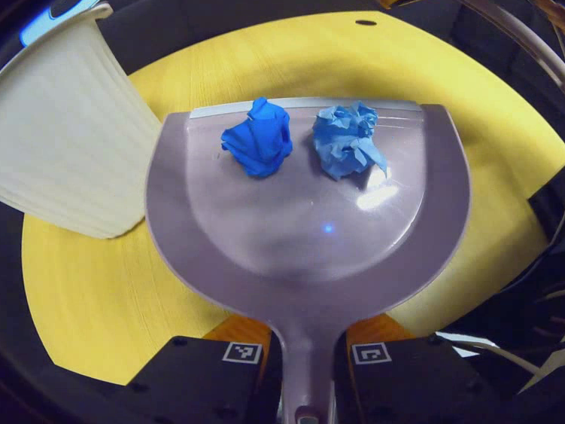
**Compare the depth of the spot at (232,38) and the spot at (345,283); which is closer to the camera? Tell me briefly.**
The spot at (345,283).

**I'm wondering how far the spot at (345,283) is from the spot at (397,184). A rough figure will do. Tell me briefly.**
About 8 cm, straight-line.

**Can you tell how far the spot at (482,138) is from the camera? A rough figure will do. Tell me briefly.**
Looks like 20 cm.

**Distance from the spot at (132,337) to the spot at (191,62)? A rough figure will do. Tell me briefly.**
About 53 cm apart.

**Camera-to-spot at (235,306) range? A rough figure will do. Tell me briefly.**
11 cm or so.

**Does the gap between the lens and the spot at (191,62) exceed 90 cm? Yes or no?**
no

**What's the camera depth reading for the spot at (397,184)? A rough figure will do. Tell me briefly.**
15 cm from the camera.

